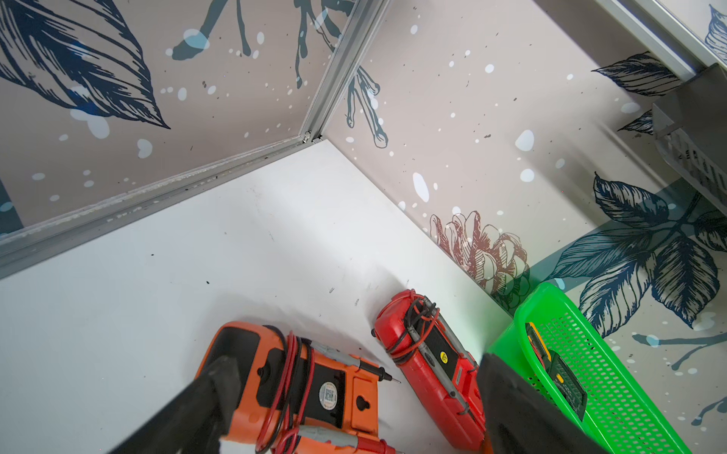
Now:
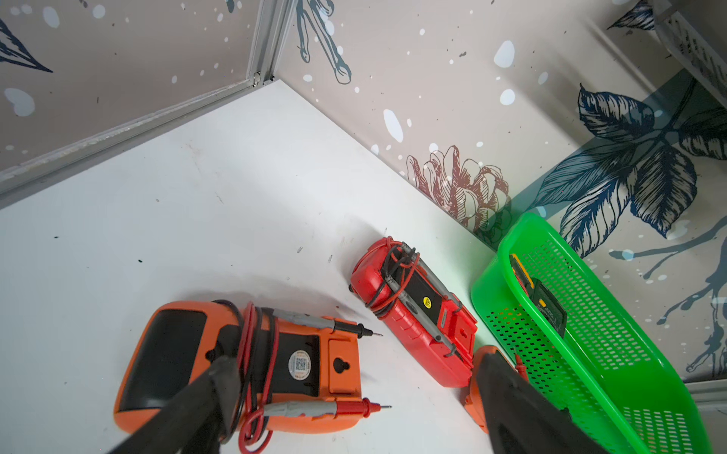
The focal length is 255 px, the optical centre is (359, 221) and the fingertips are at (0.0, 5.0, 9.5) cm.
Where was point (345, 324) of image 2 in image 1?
[368, 365]
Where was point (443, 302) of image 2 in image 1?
[459, 360]
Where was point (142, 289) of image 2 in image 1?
[206, 307]
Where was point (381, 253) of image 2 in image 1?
[404, 303]
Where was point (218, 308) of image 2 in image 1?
[268, 332]
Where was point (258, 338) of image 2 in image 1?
[297, 364]
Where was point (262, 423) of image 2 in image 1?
[295, 441]
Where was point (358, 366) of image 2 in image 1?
[377, 407]
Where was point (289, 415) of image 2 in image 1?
[318, 439]
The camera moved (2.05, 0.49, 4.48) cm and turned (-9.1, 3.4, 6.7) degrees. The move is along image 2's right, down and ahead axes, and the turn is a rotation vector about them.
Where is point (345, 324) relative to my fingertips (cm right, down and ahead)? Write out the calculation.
Same point in image 1: (368, 365)
Lens distortion: small
Corrected for the turn = (368, 365) rotated by (9.1, -3.4, -6.7) degrees = (366, 314)
Shift in x = 366 − 345 = 21 px
Pixels from centre = 366 − 359 = 7 px
Depth = (focal length × move right − pixels from centre × move ahead) / shift = (255 × 2.05 − 7 × 4.48) / 21 = (522.75 − 31.36) / 21 = 491.39 / 21 = 23.4 cm
Right of the camera ≈ -1.3 cm
Down from the camera ≈ 8.9 cm
Offset = (right, down, depth) − fingertips = (-1.3, 8.9, 23.4) − (0.0, 5.0, 9.5) = (-1.3, 3.9, 13.9) cm
Would the fingertips close on that exact spot? no
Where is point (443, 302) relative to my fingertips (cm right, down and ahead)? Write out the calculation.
Same point in image 1: (459, 360)
Lens distortion: small
Corrected for the turn = (459, 360) rotated by (9.1, -3.4, -6.7) degrees = (448, 299)
Shift in x = 448 − 443 = 5 px, too small to triangulate
Estimated depth ≈ 31.5 cm
Right of the camera ≈ 10.5 cm
Down from the camera ≈ 9.4 cm
Offset = (right, down, depth) − fingertips = (10.5, 9.4, 31.5) − (0.0, 5.0, 9.5) = (10.5, 4.4, 22.0) cm
Would the fingertips close on that exact spot? no
